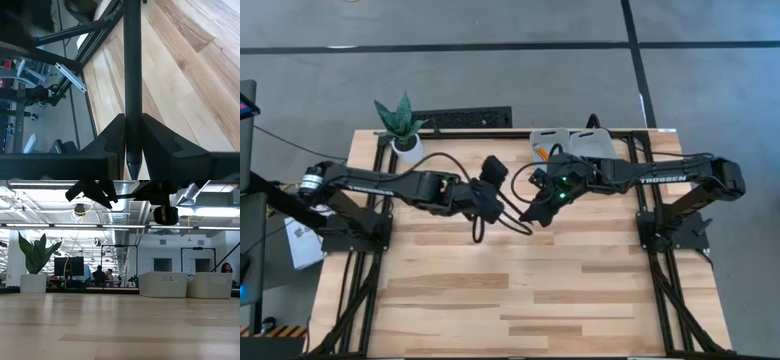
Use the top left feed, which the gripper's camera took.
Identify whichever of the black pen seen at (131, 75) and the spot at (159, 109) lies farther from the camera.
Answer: the spot at (159, 109)
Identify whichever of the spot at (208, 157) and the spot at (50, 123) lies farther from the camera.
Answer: the spot at (50, 123)
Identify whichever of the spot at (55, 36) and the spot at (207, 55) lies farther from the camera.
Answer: the spot at (55, 36)
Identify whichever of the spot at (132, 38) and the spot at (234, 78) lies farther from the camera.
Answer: the spot at (234, 78)
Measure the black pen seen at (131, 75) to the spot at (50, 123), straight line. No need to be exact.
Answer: 3017 mm
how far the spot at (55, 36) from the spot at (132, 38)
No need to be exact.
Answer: 515 mm
